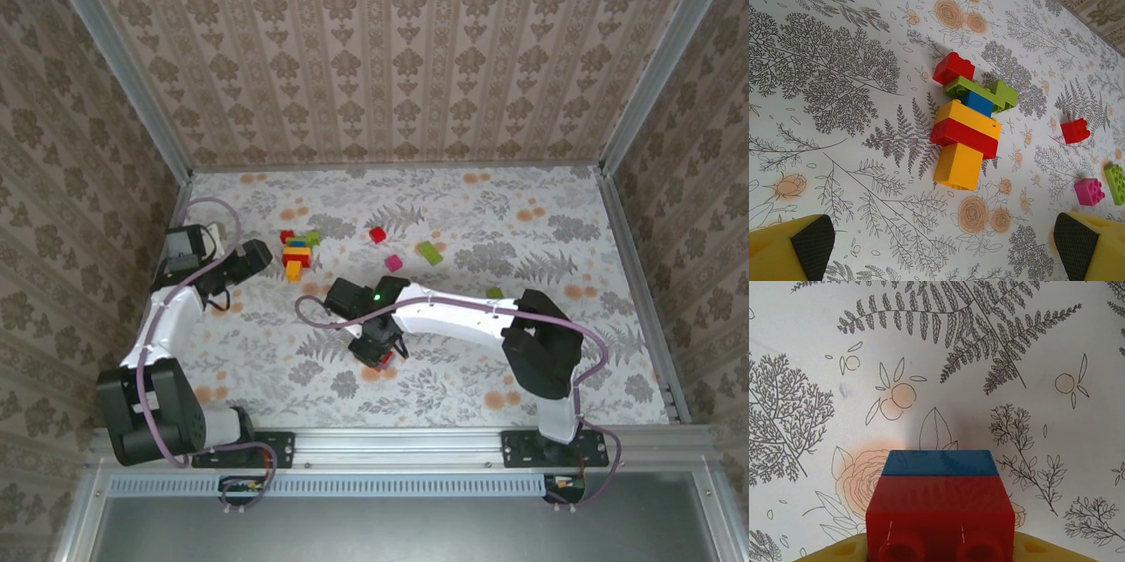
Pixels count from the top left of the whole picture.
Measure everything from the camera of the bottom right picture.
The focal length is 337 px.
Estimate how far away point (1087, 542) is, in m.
0.16
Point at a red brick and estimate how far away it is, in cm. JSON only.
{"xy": [938, 535], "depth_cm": 7.8}
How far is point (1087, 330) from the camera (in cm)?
13.2
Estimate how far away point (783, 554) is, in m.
0.16
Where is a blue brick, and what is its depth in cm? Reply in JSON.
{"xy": [938, 462], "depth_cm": 10.3}
